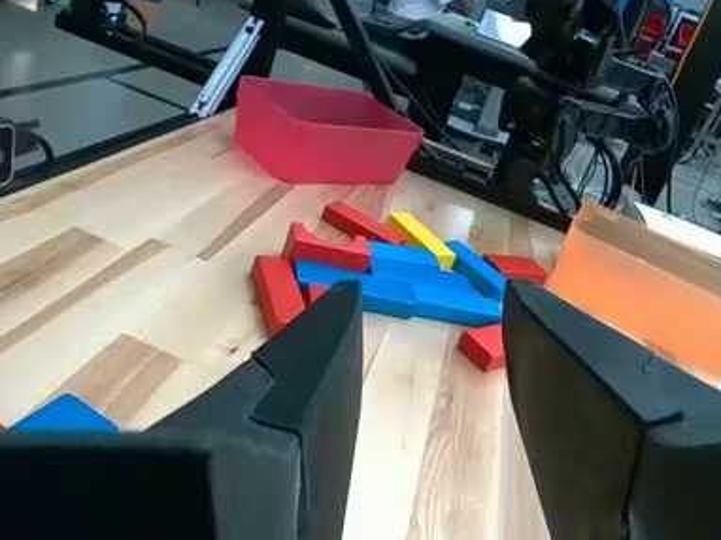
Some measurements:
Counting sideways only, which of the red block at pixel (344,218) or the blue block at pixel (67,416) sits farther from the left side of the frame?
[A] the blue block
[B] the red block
B

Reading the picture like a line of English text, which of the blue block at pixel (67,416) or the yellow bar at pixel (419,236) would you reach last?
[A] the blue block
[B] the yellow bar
B

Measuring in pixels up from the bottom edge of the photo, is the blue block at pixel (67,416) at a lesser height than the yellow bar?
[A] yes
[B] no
A

